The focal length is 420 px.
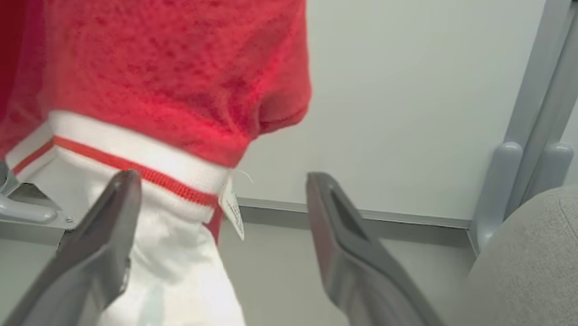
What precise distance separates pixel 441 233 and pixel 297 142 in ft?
1.220

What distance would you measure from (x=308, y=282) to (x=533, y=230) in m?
0.431

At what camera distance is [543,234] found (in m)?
0.429

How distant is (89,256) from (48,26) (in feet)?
0.244

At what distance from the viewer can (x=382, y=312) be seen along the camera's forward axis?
0.244 feet

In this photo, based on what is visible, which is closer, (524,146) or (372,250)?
(372,250)

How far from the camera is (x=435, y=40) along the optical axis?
66.8cm

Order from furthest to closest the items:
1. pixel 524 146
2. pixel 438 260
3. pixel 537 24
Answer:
pixel 438 260 → pixel 524 146 → pixel 537 24

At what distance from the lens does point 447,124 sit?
0.733 m

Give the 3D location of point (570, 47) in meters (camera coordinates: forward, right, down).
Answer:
(0.660, 0.395, -0.162)

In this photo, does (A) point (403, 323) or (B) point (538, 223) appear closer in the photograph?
(A) point (403, 323)

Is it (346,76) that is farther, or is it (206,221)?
(346,76)

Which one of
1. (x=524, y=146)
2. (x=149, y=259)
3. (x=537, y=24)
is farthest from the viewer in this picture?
(x=524, y=146)

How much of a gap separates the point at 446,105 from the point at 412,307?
2.263 feet

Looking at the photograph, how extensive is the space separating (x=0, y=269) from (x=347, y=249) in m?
0.961

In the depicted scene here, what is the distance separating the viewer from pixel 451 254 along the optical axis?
2.820ft

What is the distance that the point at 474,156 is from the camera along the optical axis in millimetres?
755

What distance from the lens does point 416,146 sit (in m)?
0.759

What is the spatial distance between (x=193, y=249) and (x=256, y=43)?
6.4cm

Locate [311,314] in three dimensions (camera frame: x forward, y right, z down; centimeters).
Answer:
(73.1, 4.0, 26.4)

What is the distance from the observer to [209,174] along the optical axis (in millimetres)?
123

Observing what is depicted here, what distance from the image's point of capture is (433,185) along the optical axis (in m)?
0.793

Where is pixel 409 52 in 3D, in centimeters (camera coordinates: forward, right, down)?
(68.0, 18.0, -16.9)
